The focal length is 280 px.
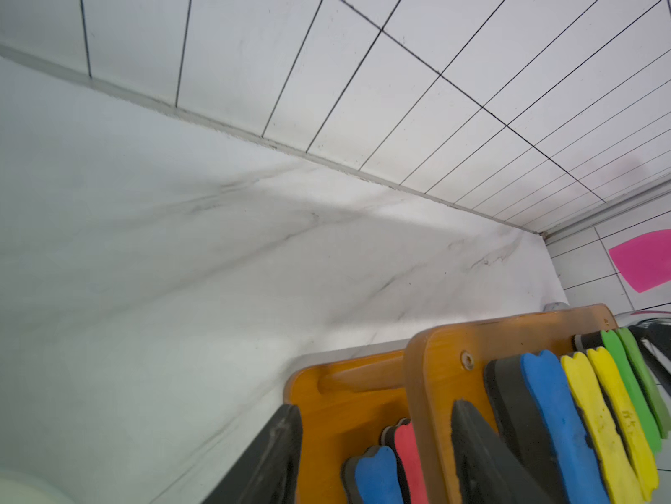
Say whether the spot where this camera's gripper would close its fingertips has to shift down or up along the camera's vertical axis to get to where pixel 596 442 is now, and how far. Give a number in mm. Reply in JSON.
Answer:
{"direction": "down", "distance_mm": 29}

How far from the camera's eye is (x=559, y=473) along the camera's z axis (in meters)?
0.10

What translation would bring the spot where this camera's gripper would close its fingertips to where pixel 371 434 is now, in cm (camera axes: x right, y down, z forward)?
(1.8, 8.7, 13.0)

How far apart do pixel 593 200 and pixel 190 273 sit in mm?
741

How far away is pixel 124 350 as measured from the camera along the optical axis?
181 mm

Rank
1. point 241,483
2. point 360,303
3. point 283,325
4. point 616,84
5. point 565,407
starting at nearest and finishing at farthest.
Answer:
1. point 241,483
2. point 565,407
3. point 283,325
4. point 360,303
5. point 616,84

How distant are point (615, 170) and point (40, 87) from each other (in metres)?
0.74

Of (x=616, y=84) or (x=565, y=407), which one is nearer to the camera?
(x=565, y=407)

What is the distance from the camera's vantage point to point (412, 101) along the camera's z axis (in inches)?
11.79

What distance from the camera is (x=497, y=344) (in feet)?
0.44

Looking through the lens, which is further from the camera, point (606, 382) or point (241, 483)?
point (606, 382)

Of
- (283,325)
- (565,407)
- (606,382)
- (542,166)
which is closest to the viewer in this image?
(565,407)

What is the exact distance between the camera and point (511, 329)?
0.473 ft

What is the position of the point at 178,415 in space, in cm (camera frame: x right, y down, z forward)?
(-9.2, 9.1, 18.0)

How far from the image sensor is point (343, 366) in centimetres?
23.8

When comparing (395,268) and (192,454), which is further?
(395,268)

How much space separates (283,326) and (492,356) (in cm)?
15.6

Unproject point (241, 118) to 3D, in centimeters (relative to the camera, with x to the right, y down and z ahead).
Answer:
(-8.9, -12.2, 29.1)

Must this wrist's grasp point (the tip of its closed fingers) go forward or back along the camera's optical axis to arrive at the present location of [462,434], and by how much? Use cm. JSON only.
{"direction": "back", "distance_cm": 2.2}

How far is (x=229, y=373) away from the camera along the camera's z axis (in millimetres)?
202

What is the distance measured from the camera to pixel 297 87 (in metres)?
0.27

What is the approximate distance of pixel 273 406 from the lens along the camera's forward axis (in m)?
0.21

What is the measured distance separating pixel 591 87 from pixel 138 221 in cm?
48.0

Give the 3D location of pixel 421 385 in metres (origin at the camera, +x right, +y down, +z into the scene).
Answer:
(0.033, 0.048, 0.105)

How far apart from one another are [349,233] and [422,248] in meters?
0.12

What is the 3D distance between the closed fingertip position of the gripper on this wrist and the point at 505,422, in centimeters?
6.5

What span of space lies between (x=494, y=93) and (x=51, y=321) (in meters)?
0.41
